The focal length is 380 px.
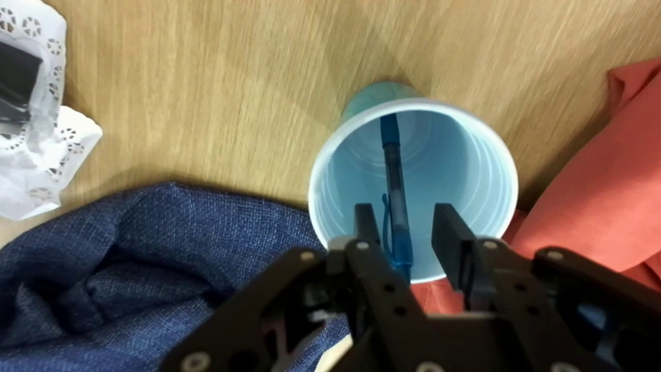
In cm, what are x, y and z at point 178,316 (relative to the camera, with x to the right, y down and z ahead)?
(-12.8, 10.7, 31.3)

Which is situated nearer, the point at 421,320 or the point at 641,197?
the point at 421,320

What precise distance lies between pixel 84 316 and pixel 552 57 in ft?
1.341

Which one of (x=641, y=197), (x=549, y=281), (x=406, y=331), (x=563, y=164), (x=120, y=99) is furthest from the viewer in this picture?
(x=563, y=164)

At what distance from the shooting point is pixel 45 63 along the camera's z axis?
0.846ft

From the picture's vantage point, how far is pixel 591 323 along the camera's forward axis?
11.0cm

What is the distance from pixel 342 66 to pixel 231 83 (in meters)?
0.079

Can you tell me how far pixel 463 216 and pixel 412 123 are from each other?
3.59 inches

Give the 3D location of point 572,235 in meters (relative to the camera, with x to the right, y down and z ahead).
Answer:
(0.165, 0.033, 0.262)

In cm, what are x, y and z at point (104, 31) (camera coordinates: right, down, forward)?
(-15.3, -10.3, 25.2)

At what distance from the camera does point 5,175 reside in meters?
0.280

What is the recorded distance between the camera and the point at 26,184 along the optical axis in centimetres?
28.5

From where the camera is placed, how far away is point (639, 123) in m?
0.249

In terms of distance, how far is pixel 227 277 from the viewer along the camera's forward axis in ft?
1.097

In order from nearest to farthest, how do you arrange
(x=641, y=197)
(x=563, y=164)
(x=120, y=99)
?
(x=641, y=197) → (x=120, y=99) → (x=563, y=164)

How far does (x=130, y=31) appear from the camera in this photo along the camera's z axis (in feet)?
0.828

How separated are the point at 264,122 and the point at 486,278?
0.694 feet

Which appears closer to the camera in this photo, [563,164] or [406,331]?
[406,331]

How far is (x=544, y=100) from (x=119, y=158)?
1.062 feet

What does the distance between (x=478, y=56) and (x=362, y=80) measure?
3.22 inches

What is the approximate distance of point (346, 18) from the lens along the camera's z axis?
0.819ft

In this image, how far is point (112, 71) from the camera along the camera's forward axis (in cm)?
26.4

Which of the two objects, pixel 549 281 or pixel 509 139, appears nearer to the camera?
pixel 549 281
